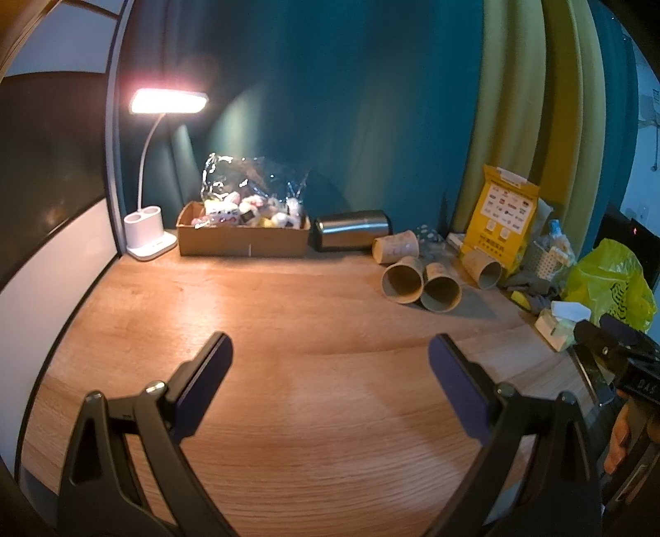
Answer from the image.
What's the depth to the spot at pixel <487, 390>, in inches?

Maybe 2.7 in.

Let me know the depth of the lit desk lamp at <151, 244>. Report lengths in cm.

It's about 42.1 cm away.

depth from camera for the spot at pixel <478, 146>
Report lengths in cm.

Its depth is about 54.2 cm.

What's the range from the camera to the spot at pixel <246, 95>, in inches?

About 15.2 in from the camera.

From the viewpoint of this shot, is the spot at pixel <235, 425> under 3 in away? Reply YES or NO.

NO

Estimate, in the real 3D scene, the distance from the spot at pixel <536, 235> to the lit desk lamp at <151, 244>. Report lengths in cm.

Close to 90.3 cm.

